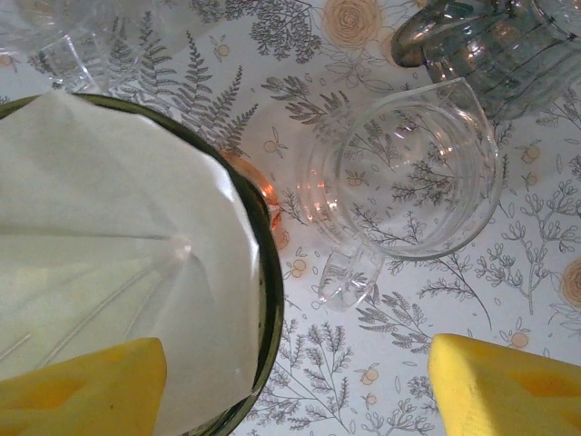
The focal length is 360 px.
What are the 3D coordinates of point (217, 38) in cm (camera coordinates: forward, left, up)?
(24.4, 5.3, 12.4)

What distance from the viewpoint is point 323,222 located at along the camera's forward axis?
0.842 feet

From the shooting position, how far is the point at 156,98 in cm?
24.7

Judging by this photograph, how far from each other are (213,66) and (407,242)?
7.32 inches

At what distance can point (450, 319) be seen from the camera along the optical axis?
26.5cm

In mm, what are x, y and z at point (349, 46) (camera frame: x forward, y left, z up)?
(247, -39, 120)

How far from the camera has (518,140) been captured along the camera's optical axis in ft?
0.837

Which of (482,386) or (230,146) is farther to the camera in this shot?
(230,146)

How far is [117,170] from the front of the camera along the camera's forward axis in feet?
0.319

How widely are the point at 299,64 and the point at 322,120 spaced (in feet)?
0.139

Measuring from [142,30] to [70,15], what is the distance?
4.9 cm

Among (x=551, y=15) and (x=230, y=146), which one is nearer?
(x=551, y=15)

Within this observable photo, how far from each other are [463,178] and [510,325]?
0.388 feet

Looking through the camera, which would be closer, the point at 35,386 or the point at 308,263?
the point at 35,386

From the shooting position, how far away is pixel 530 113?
0.254 m

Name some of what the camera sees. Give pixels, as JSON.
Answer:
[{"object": "white paper filter", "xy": [109, 236]}, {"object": "grey glass jug", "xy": [489, 45]}, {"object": "clear glass cup", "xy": [408, 182]}]

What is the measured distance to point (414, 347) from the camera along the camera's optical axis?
0.873ft

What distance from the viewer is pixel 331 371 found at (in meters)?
0.266
